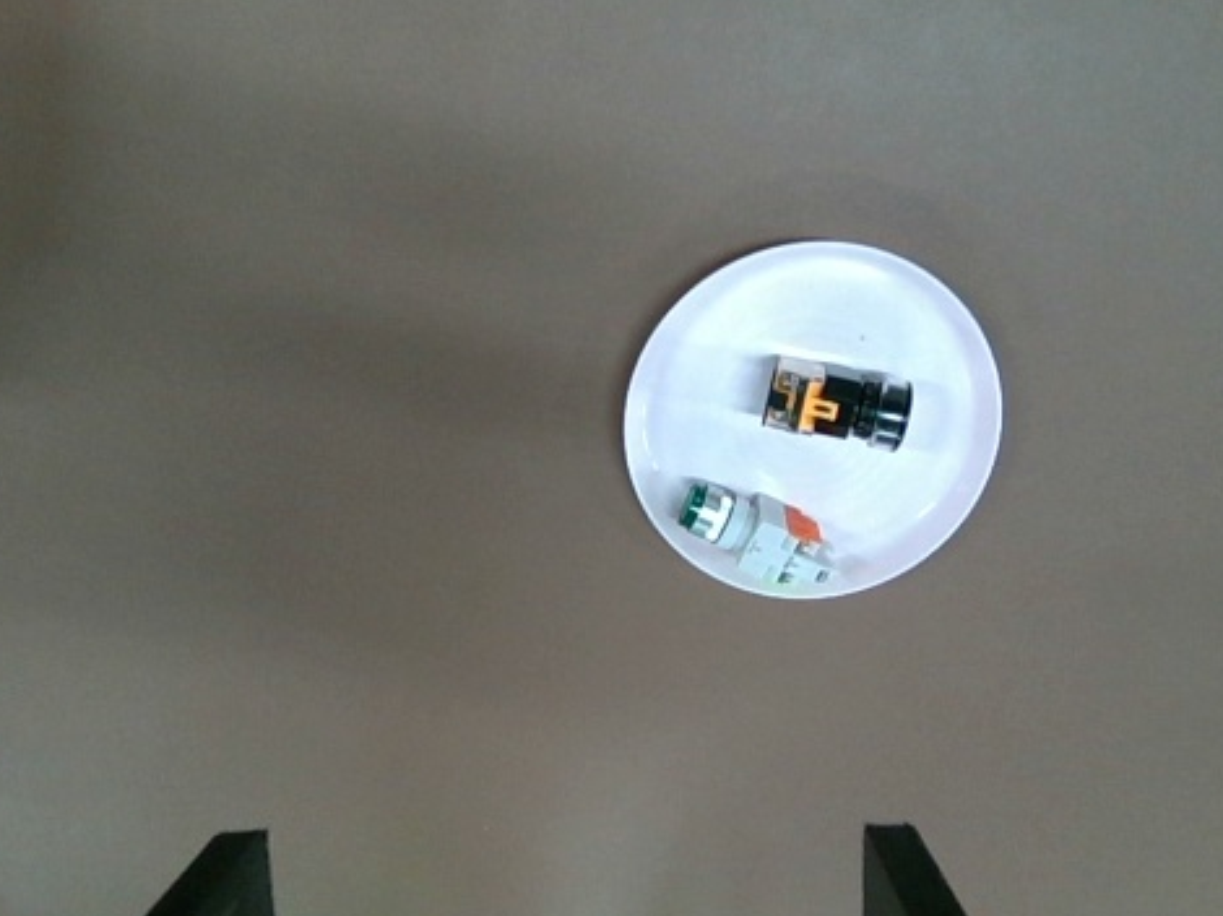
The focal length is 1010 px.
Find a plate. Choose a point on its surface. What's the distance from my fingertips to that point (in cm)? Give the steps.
Where the fingertips would meet: pixel (566, 846), depth: about 16.4 cm
Plate: pixel (849, 305), depth: about 48.9 cm
Forward = object depth - fingertip depth = 48.9 - 16.4 = 32.5 cm
Right of the fingertips: about 11.6 cm
Down from the fingertips: about -14.4 cm
Straight-line distance = sqrt(forward^2 + right^2 + down^2) = sqrt(32.5^2 + 11.6^2 + (-14.4)^2) = 37.4 cm
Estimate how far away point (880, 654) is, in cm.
56.2
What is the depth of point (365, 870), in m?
0.63
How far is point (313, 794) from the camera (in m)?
0.61
